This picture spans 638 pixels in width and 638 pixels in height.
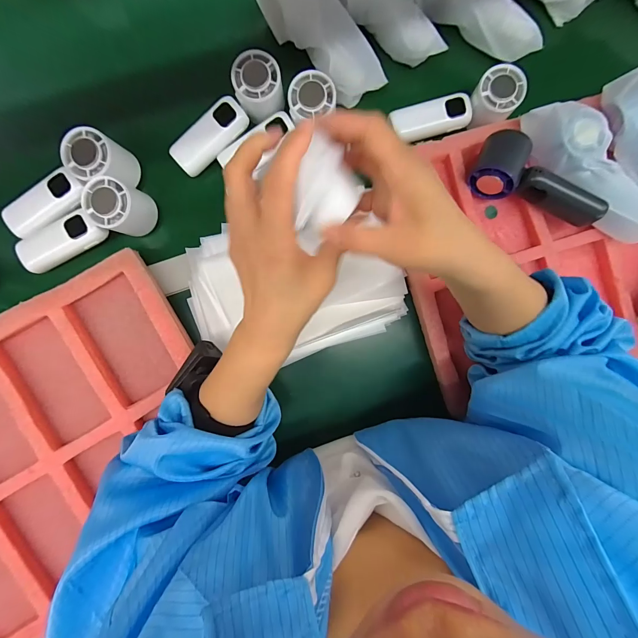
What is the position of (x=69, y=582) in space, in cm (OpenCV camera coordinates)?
(-18.8, 19.8, 23.9)

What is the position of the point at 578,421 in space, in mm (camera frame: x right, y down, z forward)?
(186, 73, 227)

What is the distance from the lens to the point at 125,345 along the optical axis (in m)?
0.386

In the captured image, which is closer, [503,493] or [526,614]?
[526,614]

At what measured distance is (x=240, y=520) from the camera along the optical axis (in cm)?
23.5

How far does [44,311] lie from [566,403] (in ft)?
1.682

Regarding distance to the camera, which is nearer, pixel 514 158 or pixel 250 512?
pixel 250 512

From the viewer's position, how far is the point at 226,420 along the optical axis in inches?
11.72

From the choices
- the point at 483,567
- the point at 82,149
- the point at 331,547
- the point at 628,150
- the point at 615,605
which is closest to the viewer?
the point at 615,605

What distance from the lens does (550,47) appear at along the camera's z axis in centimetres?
45.9

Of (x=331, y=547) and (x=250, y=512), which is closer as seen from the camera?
(x=331, y=547)

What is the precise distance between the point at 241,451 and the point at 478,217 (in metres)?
0.374

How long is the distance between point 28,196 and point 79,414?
0.256 metres

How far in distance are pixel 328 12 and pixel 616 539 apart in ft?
1.679

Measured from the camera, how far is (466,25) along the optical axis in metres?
0.396

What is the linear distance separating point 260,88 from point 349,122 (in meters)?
0.209

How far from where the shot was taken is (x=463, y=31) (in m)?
0.417

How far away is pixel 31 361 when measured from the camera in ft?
1.239

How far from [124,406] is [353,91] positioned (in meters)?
0.459

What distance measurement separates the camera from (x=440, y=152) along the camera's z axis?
0.388 m

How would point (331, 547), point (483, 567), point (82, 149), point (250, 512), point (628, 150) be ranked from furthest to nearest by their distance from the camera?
point (628, 150)
point (82, 149)
point (250, 512)
point (331, 547)
point (483, 567)

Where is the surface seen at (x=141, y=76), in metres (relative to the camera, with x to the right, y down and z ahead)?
(-0.223, -0.304, 0.400)

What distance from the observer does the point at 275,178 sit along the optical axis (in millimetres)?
195
